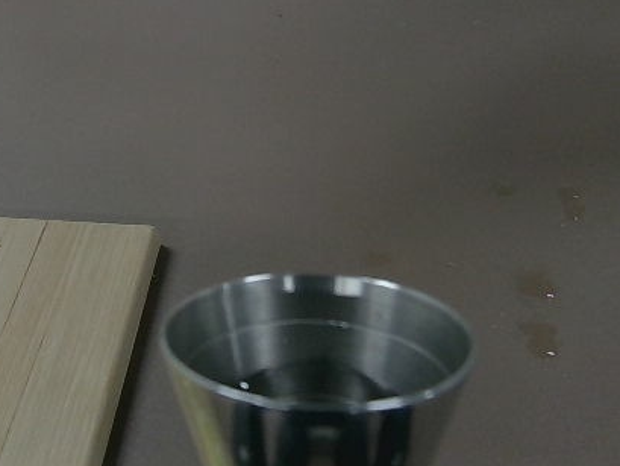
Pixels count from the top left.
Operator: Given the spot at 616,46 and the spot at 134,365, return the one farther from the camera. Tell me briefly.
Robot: The spot at 616,46.
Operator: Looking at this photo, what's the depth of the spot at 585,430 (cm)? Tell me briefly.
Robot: About 33 cm.
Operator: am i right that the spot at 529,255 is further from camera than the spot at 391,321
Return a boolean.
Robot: True
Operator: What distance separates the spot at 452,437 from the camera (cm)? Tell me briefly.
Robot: 33 cm or so.
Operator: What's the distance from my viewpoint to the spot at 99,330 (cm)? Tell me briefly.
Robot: 35 cm.
